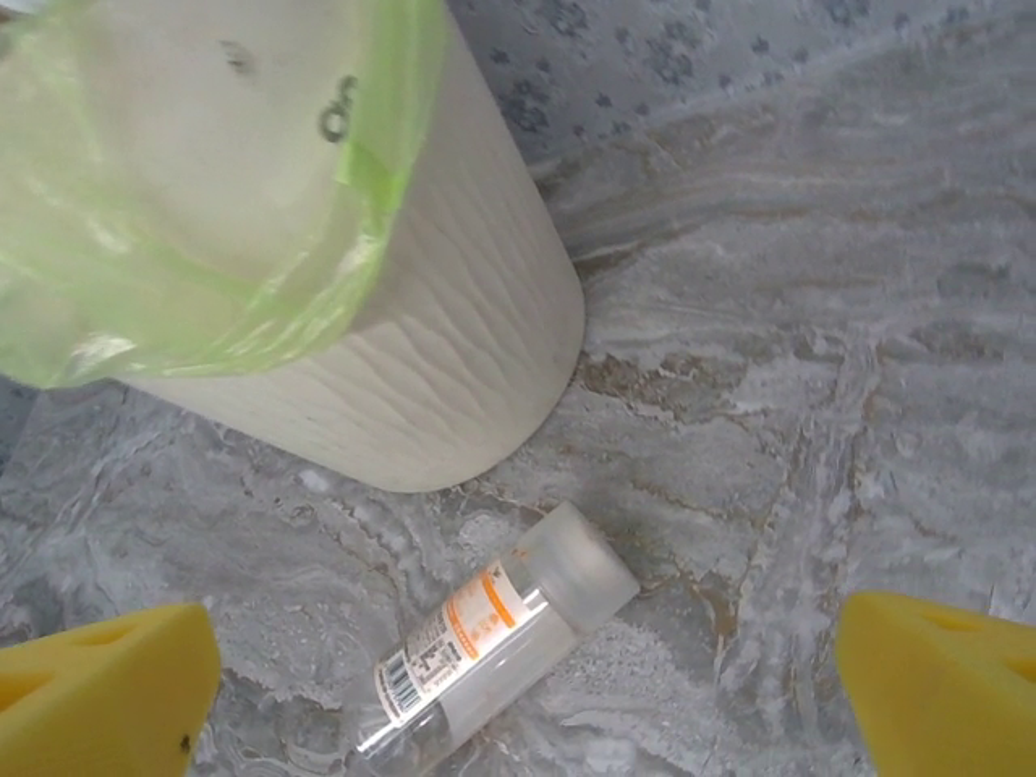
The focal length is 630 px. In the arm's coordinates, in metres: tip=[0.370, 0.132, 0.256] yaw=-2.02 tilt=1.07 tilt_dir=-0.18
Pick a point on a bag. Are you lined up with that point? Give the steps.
Bag: at (195, 195)
Going straight down, the gripper lands at: (765, 729)
Error right in the picture ~ -0.096 m
Error up in the picture ~ 0.126 m
Picture right, in the arm's axes = (cos(yaw), sin(yaw)) = (cos(-2.02), sin(-2.02)) = (-0.434, -0.901)
Picture up, in the arm's axes = (-sin(yaw), cos(yaw)) = (0.901, -0.434)
Move = error right * picture right + error up * picture up = -0.096 * (-0.434, -0.901) + 0.126 * (0.901, -0.434) = (0.155, 0.032) m
Goal = tip + move = (0.370, 0.132) + (0.155, 0.032) = (0.525, 0.164) m
Length of the move = sqrt(0.155**2 + 0.032**2) = 0.158 m
Lined up (within 0.02 m)? 0.158 >= 0.02, so no
